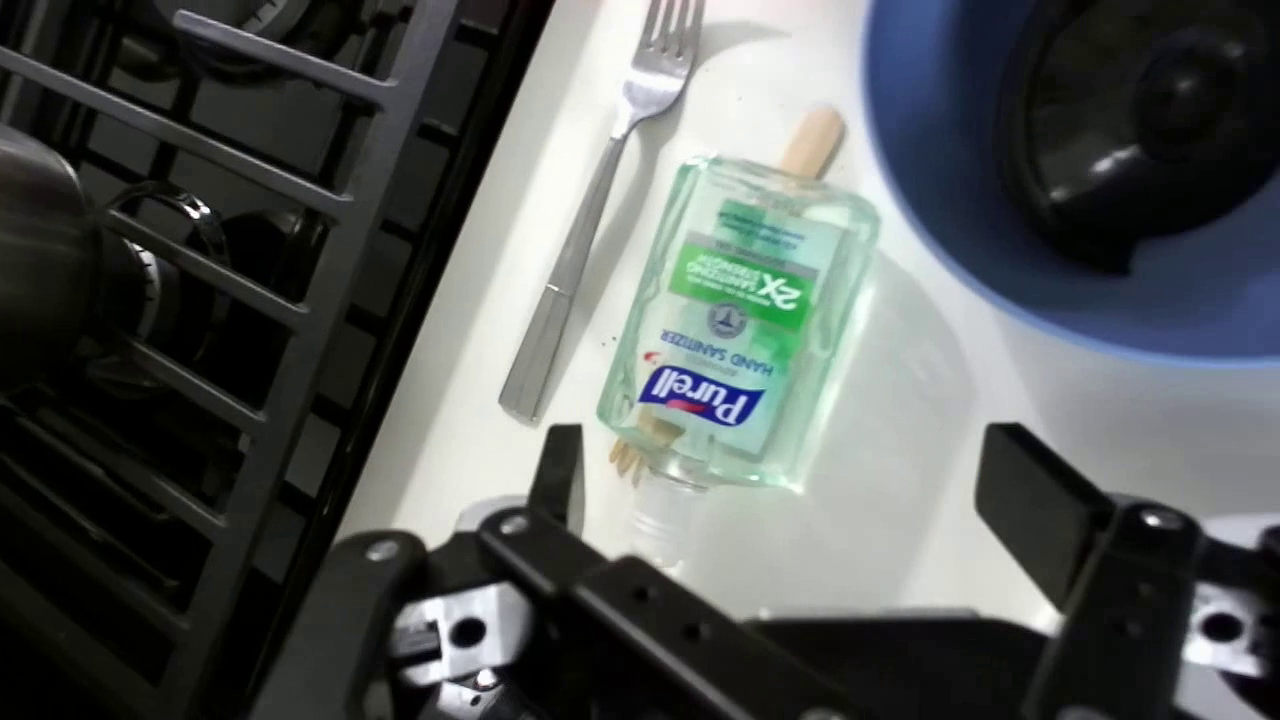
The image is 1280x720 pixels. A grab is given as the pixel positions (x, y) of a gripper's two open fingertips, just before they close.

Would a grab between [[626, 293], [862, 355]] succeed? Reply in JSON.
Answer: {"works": true}

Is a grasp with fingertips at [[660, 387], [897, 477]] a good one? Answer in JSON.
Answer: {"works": false, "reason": "finger_hits_object"}

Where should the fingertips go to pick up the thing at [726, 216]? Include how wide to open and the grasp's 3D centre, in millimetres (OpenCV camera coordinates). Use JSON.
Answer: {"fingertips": [[628, 286], [858, 361]], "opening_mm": 89, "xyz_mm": [33, -15, 264]}

